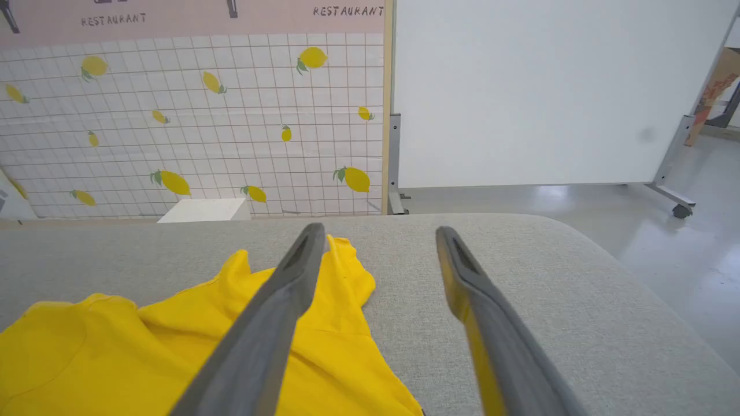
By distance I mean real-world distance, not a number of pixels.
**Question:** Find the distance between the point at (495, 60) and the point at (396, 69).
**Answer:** 32.1 cm.

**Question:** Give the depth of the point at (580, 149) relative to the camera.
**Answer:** 108.9 cm.

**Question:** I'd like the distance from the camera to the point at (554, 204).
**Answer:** 119.1 cm.

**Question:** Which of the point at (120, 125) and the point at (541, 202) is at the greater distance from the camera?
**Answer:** The point at (541, 202).

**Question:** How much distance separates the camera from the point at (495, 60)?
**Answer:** 92.0 cm.

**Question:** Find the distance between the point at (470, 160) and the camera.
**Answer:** 109.8 cm.

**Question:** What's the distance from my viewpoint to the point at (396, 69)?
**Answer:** 92.5 cm.

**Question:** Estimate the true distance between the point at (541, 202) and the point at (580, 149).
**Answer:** 24.9 cm.

